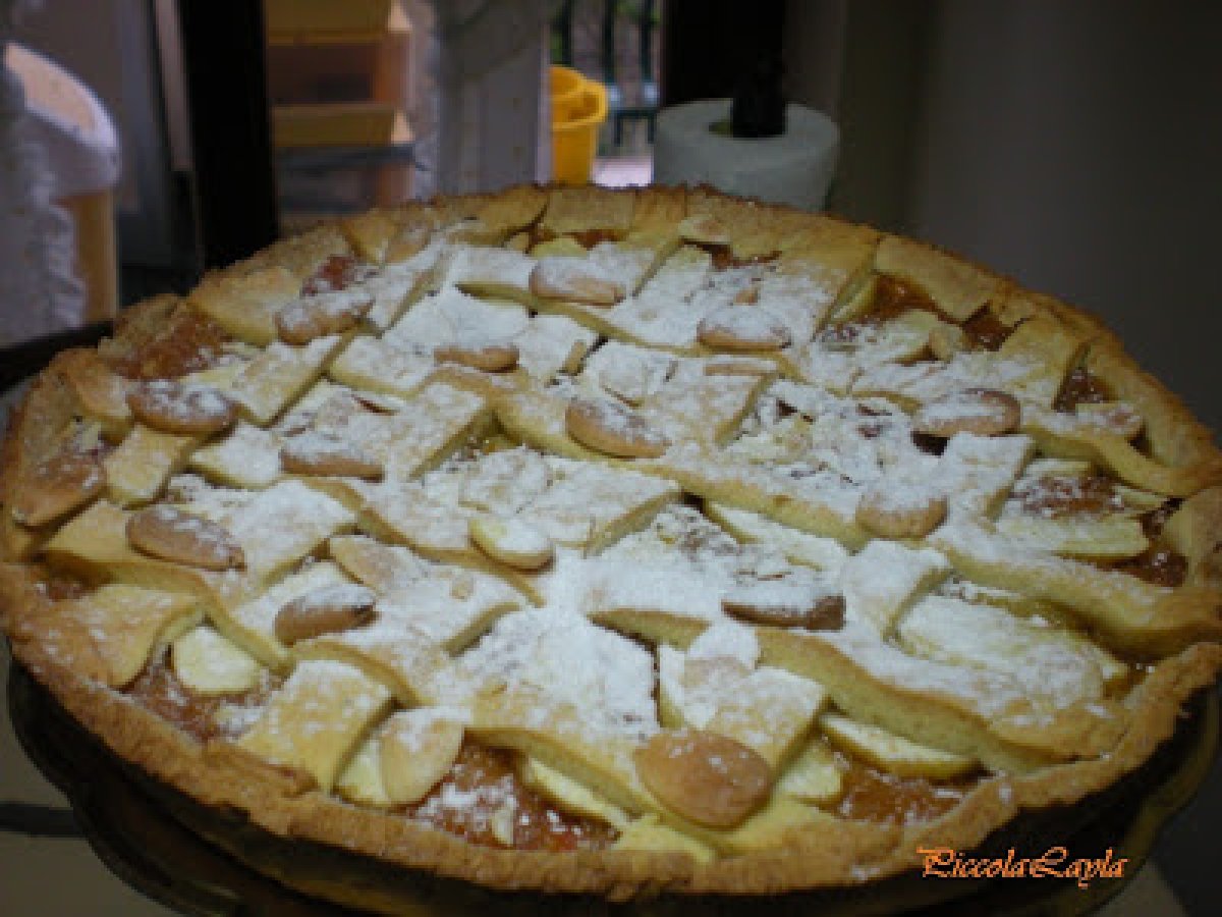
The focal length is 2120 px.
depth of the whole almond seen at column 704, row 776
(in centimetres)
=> The depth is 37 cm.
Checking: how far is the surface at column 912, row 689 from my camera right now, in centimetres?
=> The depth is 38 cm.
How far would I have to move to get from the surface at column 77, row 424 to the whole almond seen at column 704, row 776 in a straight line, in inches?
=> Roughly 7 in in a straight line.
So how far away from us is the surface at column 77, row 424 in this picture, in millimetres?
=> About 469 mm from the camera.
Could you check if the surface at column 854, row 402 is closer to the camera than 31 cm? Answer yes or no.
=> No
